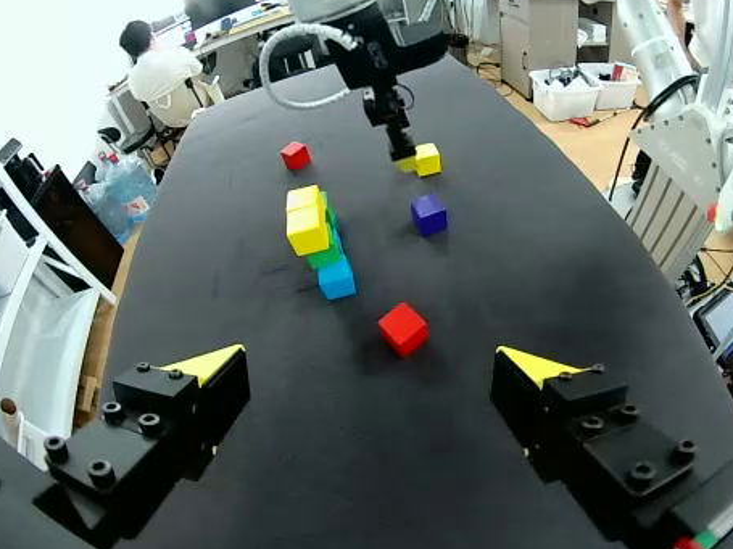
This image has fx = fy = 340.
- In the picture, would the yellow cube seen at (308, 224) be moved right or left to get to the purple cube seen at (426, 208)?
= right
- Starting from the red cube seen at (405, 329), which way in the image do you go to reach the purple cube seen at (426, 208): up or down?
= up
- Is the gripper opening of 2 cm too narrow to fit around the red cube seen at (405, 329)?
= yes
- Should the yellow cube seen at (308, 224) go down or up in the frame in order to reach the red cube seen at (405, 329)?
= down
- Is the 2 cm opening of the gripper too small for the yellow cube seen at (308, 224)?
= yes
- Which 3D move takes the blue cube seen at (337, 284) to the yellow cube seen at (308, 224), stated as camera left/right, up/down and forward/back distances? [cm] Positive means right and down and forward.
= [-2.2, -5.7, -3.4]
